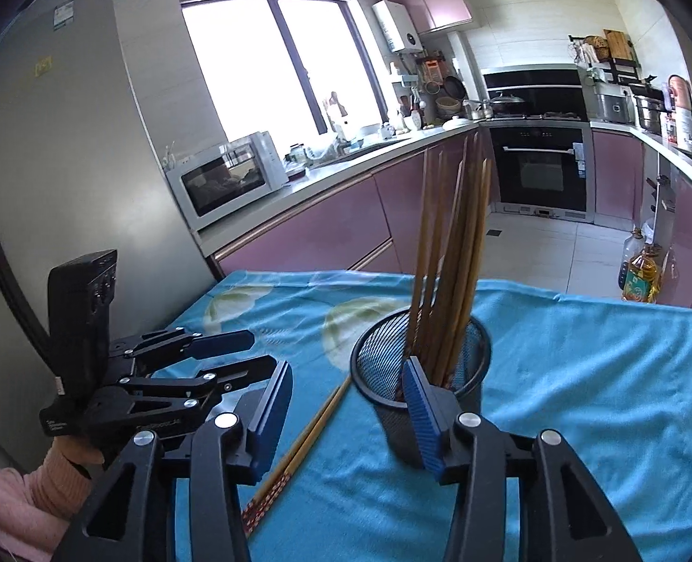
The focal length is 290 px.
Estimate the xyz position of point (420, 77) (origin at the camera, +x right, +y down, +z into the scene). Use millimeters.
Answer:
(672, -1855, 2055)

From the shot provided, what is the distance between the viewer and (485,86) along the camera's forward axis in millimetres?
1910

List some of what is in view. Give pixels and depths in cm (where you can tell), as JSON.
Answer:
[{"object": "blue floral cloth", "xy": [601, 393]}, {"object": "black mesh cup", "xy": [397, 428]}, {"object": "microwave", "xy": [228, 179], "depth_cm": 92.2}]

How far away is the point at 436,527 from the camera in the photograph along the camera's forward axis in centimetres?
13.6

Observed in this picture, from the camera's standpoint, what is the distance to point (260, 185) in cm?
98.5

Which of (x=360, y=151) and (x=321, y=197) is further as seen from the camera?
(x=360, y=151)

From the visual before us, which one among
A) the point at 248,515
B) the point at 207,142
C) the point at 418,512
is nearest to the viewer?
the point at 418,512

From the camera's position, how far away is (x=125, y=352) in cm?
16.0

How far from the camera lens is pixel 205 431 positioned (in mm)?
67

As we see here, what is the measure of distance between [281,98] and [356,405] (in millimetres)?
1813

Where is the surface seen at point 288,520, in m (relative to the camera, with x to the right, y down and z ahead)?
(-0.047, 0.194, 0.169)

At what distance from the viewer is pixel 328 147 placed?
1.522 m

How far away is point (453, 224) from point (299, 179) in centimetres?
115.1

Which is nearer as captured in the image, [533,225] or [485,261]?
[485,261]

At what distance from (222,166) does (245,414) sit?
3.310 feet

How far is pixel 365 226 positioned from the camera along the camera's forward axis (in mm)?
1169

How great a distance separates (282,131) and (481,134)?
149.9 cm

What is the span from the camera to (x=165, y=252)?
57.5cm
